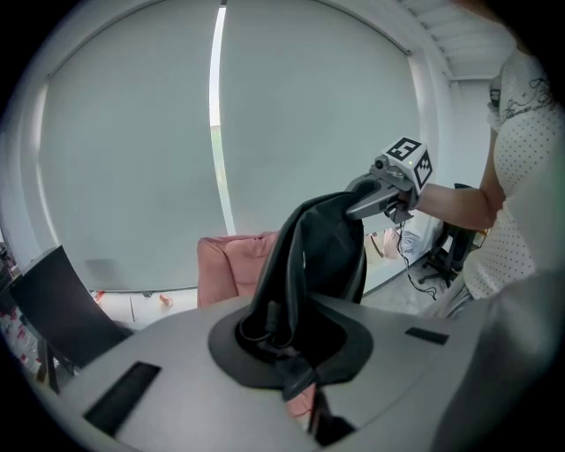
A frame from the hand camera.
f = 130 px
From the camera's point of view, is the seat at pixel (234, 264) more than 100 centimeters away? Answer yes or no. No.
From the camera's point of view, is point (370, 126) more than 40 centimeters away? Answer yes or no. Yes.
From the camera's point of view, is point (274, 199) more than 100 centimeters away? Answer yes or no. No.
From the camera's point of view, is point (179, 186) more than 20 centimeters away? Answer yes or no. Yes.
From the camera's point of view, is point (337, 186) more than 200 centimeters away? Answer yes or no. No.
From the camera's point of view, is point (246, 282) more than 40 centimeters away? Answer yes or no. Yes.
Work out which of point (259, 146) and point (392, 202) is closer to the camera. Point (392, 202).
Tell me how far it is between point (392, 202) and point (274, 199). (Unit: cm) 57.5 centimeters.
